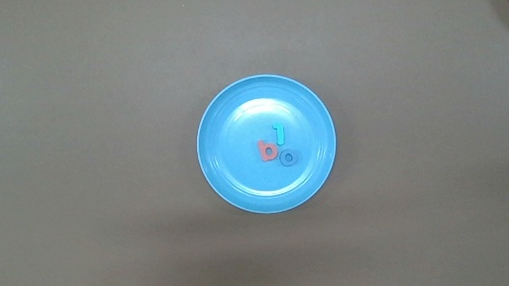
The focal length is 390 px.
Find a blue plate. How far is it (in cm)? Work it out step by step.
Pixel: (265, 138)
Opposite edges: (197, 143), (335, 143)
Apparent span = 335 - 197 = 138 px
True span ~ 19.7 cm
Depth = focal length * true span / apparent span = 390 * 19.7 / 138 = 55.7 cm
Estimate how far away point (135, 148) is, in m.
0.573
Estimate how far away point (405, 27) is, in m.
0.544
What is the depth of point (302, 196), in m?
0.561
